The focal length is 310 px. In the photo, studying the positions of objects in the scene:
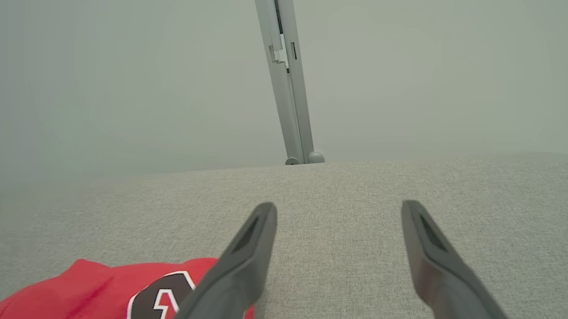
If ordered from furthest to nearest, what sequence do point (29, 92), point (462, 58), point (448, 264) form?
point (29, 92)
point (462, 58)
point (448, 264)

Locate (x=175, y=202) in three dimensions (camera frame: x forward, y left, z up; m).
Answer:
(0.431, 0.141, -0.058)

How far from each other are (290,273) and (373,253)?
0.256 feet

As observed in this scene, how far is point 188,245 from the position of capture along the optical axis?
33.8cm

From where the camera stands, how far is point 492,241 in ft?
0.87

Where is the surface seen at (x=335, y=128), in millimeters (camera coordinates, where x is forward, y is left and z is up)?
(763, -125, 73)

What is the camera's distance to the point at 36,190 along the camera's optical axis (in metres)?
0.58

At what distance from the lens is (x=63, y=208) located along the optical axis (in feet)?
1.57

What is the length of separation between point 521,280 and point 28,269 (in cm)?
48.6

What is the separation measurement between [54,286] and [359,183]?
0.32 m

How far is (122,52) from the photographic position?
0.78 meters

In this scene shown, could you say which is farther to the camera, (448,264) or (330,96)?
(330,96)

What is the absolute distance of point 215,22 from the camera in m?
0.70

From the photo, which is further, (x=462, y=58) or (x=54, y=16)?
(x=54, y=16)

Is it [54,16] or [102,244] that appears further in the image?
[54,16]

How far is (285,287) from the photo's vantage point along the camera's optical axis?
0.26 metres

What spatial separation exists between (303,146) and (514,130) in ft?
1.64

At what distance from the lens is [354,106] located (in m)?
0.73

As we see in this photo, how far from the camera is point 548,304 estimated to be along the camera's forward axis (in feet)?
0.65

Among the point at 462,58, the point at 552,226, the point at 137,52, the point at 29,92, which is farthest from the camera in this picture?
the point at 29,92

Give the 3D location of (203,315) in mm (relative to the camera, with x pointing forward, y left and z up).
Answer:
(66, 17, -33)

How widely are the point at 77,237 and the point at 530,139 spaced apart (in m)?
0.87

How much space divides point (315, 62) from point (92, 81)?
537 mm
